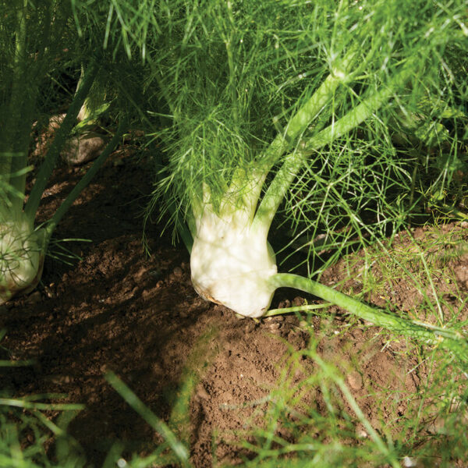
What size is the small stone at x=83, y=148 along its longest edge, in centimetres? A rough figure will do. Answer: 5 centimetres
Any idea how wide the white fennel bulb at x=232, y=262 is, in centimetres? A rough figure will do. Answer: 7 centimetres
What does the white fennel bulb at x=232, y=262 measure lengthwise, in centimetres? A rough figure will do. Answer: 11 centimetres
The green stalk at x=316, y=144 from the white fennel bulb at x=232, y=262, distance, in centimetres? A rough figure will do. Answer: 13 centimetres
